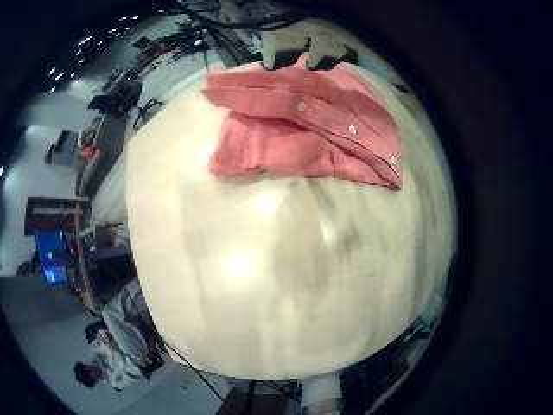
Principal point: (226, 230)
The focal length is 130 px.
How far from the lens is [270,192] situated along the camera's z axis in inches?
6.80

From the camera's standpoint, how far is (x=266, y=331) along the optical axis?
17.6 centimetres

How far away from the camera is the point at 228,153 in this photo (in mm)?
142

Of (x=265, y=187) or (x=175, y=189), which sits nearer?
(x=265, y=187)

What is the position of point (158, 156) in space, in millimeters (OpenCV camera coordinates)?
(-163, -176, 261)

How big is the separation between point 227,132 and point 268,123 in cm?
5.2

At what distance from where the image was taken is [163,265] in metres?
0.256

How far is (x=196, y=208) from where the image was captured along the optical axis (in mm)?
219

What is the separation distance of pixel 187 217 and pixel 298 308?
9.32 inches

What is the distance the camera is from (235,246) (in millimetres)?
194

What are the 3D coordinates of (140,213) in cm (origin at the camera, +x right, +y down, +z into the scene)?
(-21.2, -4.1, 28.4)

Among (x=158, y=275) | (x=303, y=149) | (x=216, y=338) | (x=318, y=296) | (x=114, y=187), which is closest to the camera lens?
(x=303, y=149)

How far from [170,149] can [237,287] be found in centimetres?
31.1

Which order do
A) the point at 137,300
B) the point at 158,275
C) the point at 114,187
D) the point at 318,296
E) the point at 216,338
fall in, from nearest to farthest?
the point at 318,296
the point at 216,338
the point at 158,275
the point at 137,300
the point at 114,187

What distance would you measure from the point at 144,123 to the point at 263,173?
2617 millimetres

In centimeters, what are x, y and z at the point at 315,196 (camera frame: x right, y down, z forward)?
(12.0, -4.6, 15.0)

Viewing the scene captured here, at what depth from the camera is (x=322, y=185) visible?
0.475ft

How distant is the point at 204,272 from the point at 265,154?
199 mm

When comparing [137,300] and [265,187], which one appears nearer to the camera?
[265,187]

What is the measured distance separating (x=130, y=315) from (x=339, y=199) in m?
1.203

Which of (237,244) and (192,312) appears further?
(192,312)

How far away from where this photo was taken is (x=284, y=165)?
5.26 inches

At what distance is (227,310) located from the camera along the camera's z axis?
20.2cm
